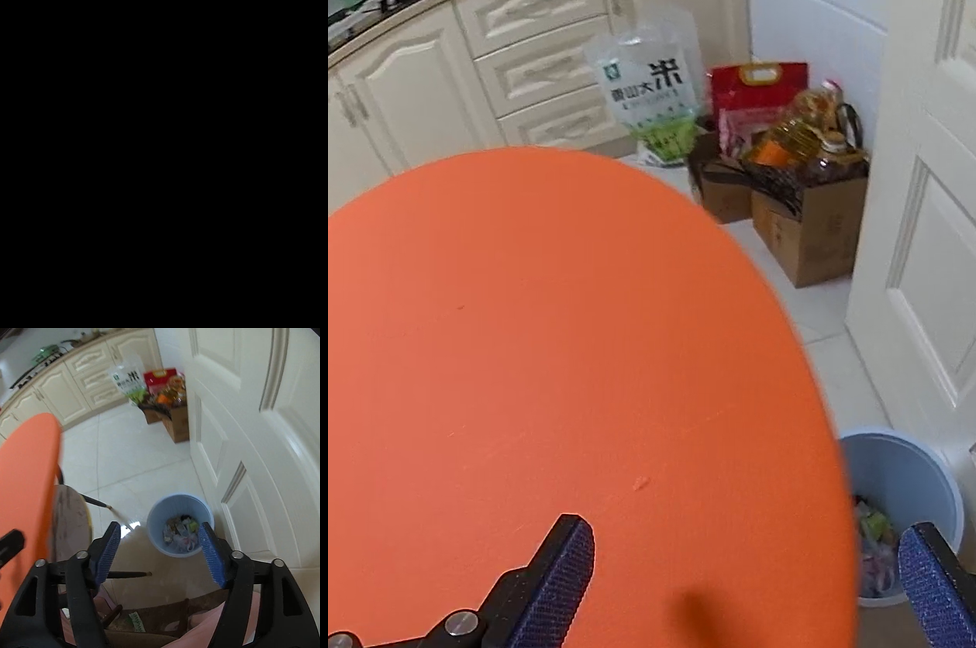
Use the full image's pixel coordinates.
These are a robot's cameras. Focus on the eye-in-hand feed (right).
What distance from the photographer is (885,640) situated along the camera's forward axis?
23.40 inches

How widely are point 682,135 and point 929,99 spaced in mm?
957

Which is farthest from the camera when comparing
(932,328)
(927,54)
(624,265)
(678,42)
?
(678,42)

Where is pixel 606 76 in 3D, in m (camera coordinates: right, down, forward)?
(-0.156, -0.698, 1.242)

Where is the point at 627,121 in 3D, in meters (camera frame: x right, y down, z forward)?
(-0.090, -0.587, 1.336)

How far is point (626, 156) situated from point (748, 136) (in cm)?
55.1

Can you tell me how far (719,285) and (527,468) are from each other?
4.18 inches

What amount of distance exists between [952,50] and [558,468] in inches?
20.23

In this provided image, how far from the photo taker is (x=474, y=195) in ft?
0.956

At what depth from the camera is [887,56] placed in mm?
502

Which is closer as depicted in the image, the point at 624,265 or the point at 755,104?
the point at 624,265

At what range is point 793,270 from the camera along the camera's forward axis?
1.040 m

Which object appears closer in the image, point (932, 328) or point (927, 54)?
point (927, 54)

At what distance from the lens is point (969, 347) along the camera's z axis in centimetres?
50.9

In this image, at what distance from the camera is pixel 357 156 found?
4.191ft

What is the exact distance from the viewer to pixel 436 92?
122.4 cm

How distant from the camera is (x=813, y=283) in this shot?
1.052m
